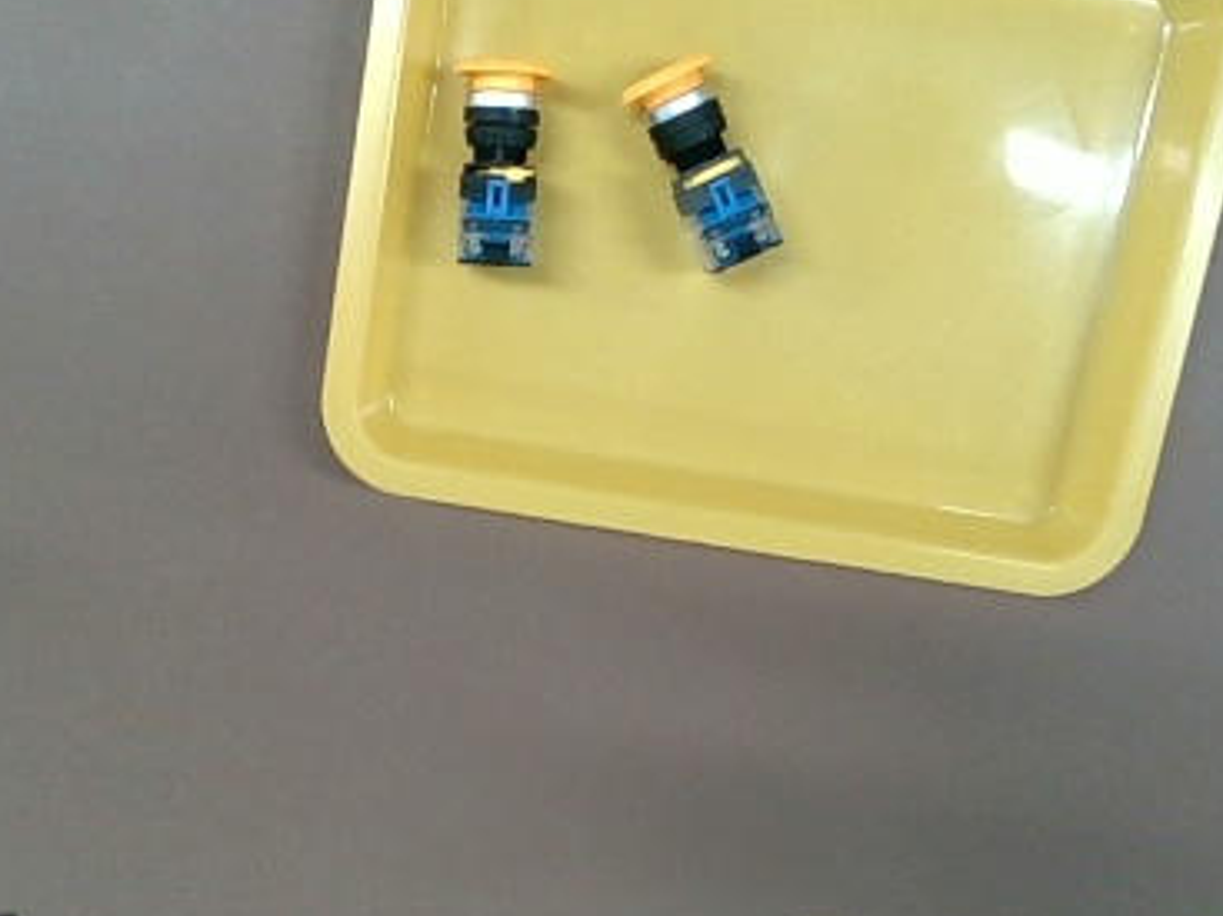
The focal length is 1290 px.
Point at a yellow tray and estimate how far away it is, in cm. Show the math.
Position in the image: (981, 81)
Endpoints: (358, 133), (1204, 266)
Size in the image = √((1204 - 358)² + (266 - 133)²) = 856 px
Physical size ≈ 33.2 cm
Depth = focal length × physical size / size in the image = 1290 × 33.2 / 856 = 50.0 cm
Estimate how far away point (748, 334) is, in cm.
53.3
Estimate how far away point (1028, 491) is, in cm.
54.1
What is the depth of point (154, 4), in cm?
51.6
